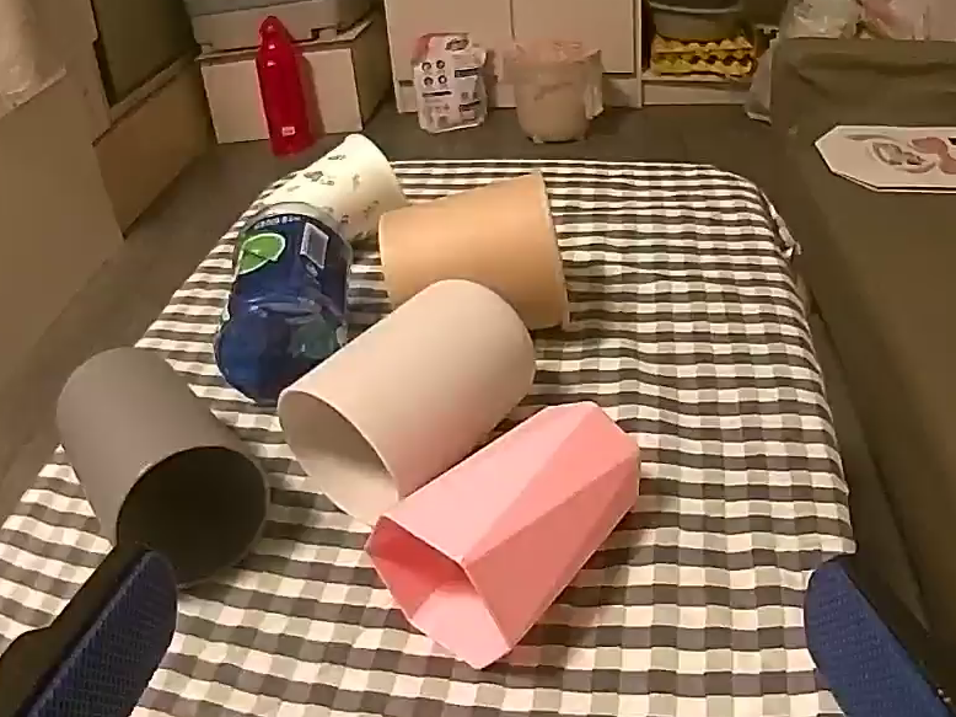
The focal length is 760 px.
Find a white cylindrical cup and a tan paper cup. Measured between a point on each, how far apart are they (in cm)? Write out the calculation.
White cylindrical cup: pixel (406, 389), depth: about 29.4 cm
Tan paper cup: pixel (474, 245), depth: about 37.0 cm
Offset in the image plane: about 6.9 cm
Depth offset = 37.0 - 29.4 = 7.6 cm
Straight-line distance = sqrt(offset in the image plane^2 + depth offset^2) = sqrt(6.9^2 + 7.6^2) = 10.3 cm
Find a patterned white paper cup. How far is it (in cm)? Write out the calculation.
Location: (353, 176)
Edges: (306, 167), (353, 241)
Size in the image = sqrt((353 - 306)^2 + (241 - 167)^2) = 88 px
Real size: about 5.8 cm
Distance from the camera = focal length * real size / size in the image = 760 * 5.8 / 88 = 50.1 cm
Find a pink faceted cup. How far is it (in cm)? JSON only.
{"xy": [506, 533], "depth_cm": 23.9}
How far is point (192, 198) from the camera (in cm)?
183.2
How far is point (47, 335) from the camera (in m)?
1.374
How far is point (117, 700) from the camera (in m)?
0.080
